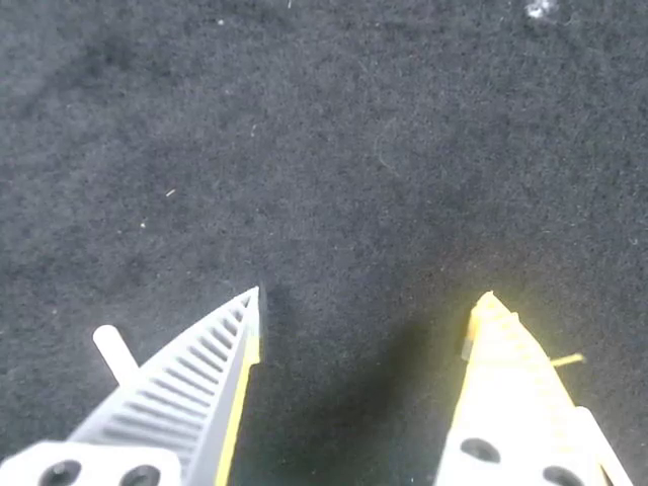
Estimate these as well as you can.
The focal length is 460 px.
Relative to the camera, the spot at pixel (109, 299) sits at a depth of 0.13 m.
The black cloth at (304, 152) has a depth from the camera of 0.14 m.
Seen from the camera, the spot at pixel (173, 460) lies at a depth of 0.07 m.
The spot at pixel (615, 110) has a depth from the camera of 0.16 m.
Looking at the spot at pixel (642, 31) and the spot at pixel (169, 205), the camera sits closer to the spot at pixel (169, 205).
By my estimate, the spot at pixel (227, 377) is 0.09 m from the camera.
The spot at pixel (398, 209) is at a depth of 0.15 m.
The distance of the spot at pixel (227, 377) from the black cloth at (304, 152) is about 0.07 m.
